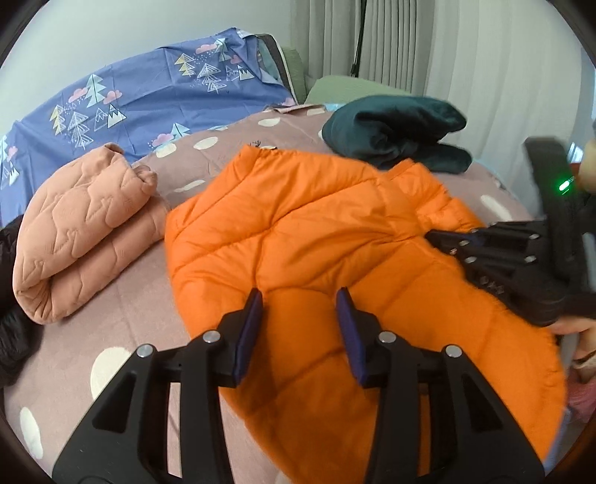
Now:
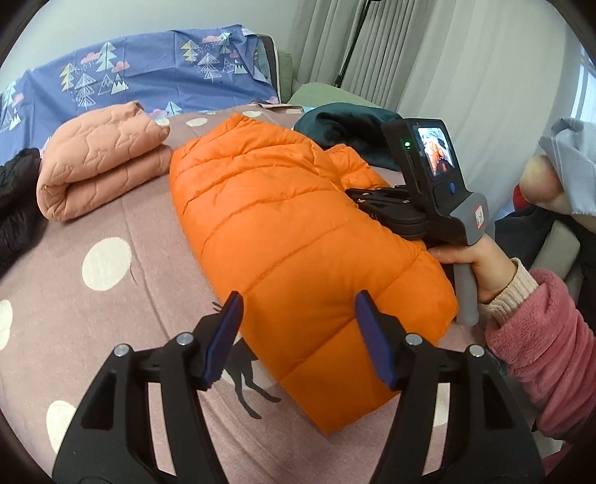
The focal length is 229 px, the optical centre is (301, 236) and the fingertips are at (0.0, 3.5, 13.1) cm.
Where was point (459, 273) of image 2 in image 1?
[568, 341]
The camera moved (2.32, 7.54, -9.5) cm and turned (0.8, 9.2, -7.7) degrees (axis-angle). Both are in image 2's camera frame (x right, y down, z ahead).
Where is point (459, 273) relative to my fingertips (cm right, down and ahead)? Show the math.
In image 1: (568, 341)
Lens distortion: too large to triangulate
Estimated depth ≈ 17.9 cm
Right of the camera ≈ 15.2 cm
Down from the camera ≈ 3.5 cm
Offset = (right, down, depth) − fingertips = (15.2, 3.5, 17.9) − (0.0, 3.5, 13.1) = (15.2, 0.0, 4.8) cm
Between the fingers? no
